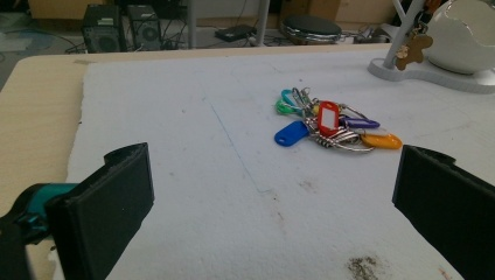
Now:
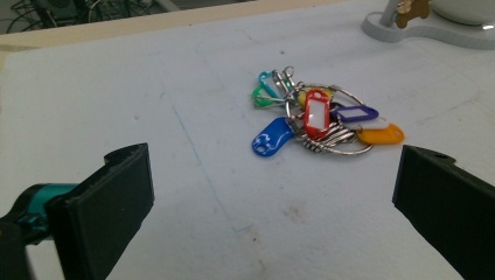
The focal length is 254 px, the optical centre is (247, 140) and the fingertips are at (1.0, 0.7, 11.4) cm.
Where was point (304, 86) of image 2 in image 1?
[318, 102]
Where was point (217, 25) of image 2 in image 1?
[248, 57]
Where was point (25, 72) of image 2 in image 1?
[101, 75]
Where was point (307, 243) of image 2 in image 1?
[318, 206]
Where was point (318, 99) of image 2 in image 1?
[329, 108]
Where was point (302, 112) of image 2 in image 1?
[316, 117]
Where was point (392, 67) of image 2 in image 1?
[393, 97]
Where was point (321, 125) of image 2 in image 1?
[331, 125]
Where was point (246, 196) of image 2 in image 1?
[269, 170]
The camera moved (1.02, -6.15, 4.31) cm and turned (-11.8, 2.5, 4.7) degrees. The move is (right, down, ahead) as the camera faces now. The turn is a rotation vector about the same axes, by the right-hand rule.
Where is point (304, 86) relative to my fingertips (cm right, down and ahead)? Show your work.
Same point in image 1: (318, 102)
Lens distortion: small
Corrected for the turn = (318, 102) rotated by (11.8, -2.5, -4.7) degrees = (304, 41)
Disparity in y = 41 - 86 = -45 px
Pixels from centre = 41 - 140 = -99 px
Depth = (focal length * move down - pixels from centre * move ahead) / disparity = (254 * (-6.15) - (-99) * 4.31) / (-45) = (-1562.1 - (-426.69)) / (-45) = -1135.41 / (-45) = 25.2 cm
Right of the camera = (x - centre x) * depth / focal length = (304 - 247) * 25.2 / 254 = 5.7 cm
Down from the camera = (y - centre y) * depth / focal length = (86 - 140) * 25.2 / 254 = -5.4 cm
From the fingertips = (right, down, depth) - fingertips = (5.7, -5.4, 25.2) - (1.0, 0.7, 11.4) = (4.7, -6.1, 13.8) cm
Between the fingers? no
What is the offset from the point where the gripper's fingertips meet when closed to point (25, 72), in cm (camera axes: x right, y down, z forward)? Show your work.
Same point in image 1: (101, 75)
Lens distortion: small
Corrected for the turn = (101, 75) rotated by (11.8, -2.5, -4.7) degrees = (66, 27)
Disparity in y = 27 - 72 = -45 px
Pixels from centre = 27 - 140 = -113 px
Depth = (focal length * move down - pixels from centre * move ahead) / disparity = (254 * (-6.15) - (-113) * 4.31) / (-45) = (-1562.1 - (-487.03)) / (-45) = -1075.07 / (-45) = 23.9 cm
Right of the camera ~ -21.2 cm
Down from the camera ~ -6.4 cm
From the fingertips = (right, down, depth) - fingertips = (-21.2, -6.4, 23.9) - (1.0, 0.7, 11.4) = (-22.2, -7.1, 12.5) cm
Between the fingers? no
